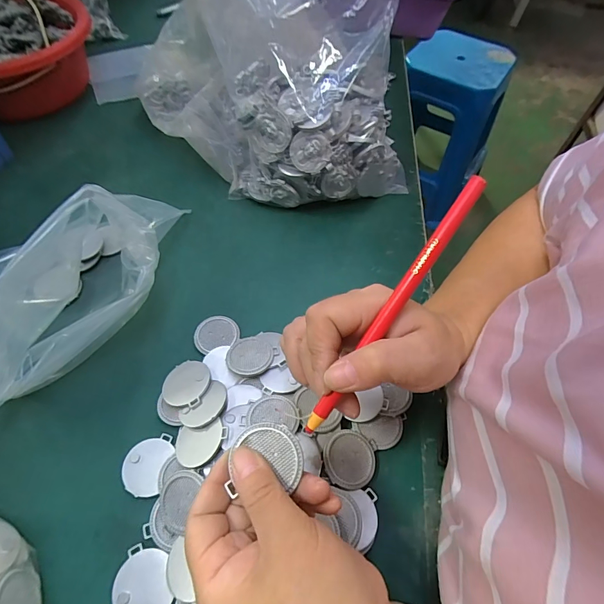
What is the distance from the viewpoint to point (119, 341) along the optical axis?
1.106 ft

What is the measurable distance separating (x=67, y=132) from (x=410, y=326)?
0.528 metres

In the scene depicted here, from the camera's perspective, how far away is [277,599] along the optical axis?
0.151 meters

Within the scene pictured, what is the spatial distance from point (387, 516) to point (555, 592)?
5.55 inches

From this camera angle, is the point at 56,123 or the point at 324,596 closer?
the point at 324,596

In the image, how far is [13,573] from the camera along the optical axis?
0.223m

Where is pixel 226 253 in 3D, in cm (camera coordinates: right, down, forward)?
(-8.1, -5.2, 39.6)

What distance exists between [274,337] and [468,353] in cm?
16.5

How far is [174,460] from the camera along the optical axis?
0.919ft

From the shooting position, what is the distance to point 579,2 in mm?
1816

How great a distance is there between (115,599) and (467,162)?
139.4 centimetres

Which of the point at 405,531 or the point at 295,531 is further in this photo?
the point at 405,531

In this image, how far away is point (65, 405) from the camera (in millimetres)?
307

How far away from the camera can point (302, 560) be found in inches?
6.16

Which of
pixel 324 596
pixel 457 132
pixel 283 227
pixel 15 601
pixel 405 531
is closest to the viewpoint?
pixel 324 596

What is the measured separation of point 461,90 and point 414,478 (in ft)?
3.525

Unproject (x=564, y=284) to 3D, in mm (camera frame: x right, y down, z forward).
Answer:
(131, -9, 185)

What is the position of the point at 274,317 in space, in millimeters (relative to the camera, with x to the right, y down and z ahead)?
(-26, 15, 356)

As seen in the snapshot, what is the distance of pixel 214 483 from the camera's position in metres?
0.200

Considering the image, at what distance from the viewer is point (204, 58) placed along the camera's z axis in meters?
0.481

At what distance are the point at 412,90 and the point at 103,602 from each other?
123.4 cm

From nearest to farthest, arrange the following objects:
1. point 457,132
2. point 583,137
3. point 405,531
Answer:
1. point 405,531
2. point 457,132
3. point 583,137
